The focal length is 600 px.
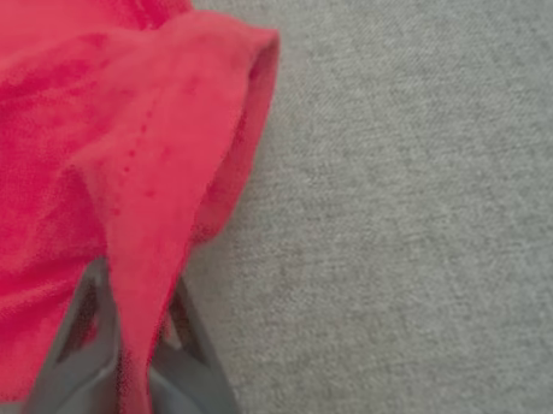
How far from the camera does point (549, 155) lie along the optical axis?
13.1cm

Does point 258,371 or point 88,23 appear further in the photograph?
point 88,23

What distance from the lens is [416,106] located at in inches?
5.41

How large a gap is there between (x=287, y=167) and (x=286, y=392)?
0.154 feet

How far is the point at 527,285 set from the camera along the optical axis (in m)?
0.118

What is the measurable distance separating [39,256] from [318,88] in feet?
0.239

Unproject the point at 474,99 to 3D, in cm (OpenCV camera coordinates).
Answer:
(4.1, -2.3, 13.8)

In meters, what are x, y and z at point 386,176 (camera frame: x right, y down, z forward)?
(0.022, -0.006, 0.128)

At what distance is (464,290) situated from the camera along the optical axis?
0.384ft

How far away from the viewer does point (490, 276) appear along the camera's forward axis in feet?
0.388

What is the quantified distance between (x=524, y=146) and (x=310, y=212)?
1.80 inches

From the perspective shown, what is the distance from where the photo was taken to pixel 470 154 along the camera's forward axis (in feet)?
0.431

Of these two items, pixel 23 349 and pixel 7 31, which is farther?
pixel 7 31

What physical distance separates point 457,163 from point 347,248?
3.0cm

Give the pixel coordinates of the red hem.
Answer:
(176, 175)

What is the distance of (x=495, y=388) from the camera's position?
109 millimetres

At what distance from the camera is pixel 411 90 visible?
0.139m
